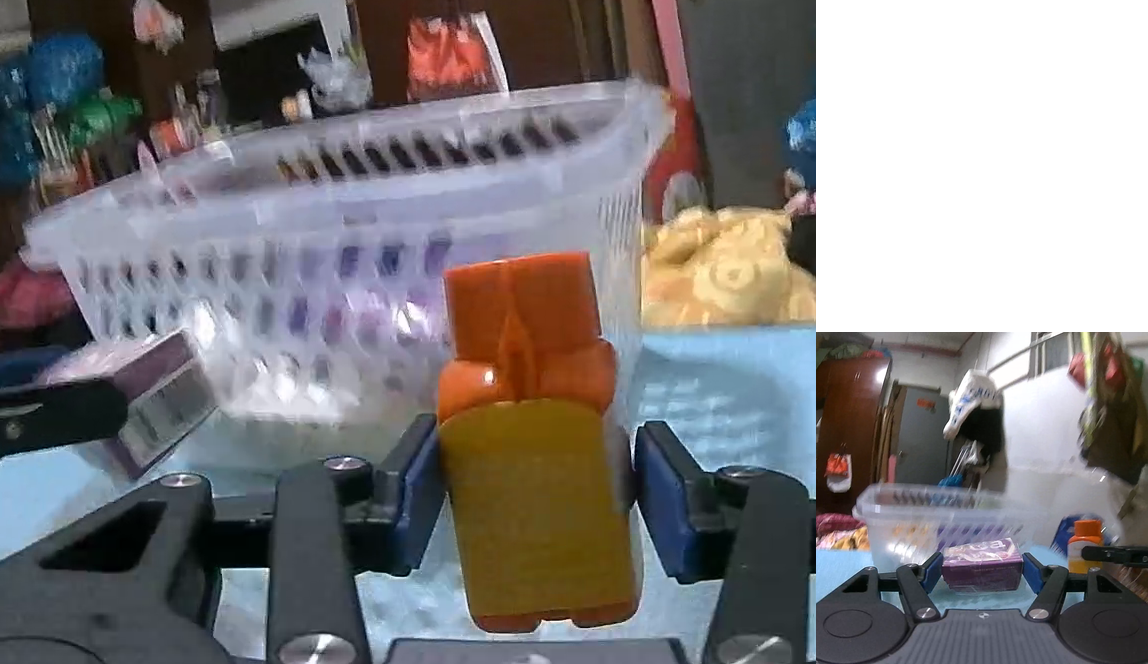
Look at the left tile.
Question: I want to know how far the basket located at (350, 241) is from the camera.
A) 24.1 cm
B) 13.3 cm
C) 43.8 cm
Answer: A

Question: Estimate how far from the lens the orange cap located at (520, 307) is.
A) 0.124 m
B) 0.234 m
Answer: A

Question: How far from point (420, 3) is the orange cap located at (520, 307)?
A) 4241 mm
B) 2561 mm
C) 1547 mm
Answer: B

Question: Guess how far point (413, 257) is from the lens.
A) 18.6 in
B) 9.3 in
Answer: B

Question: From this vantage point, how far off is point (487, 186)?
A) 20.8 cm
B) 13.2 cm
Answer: A

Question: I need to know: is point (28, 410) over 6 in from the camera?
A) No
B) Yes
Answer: B

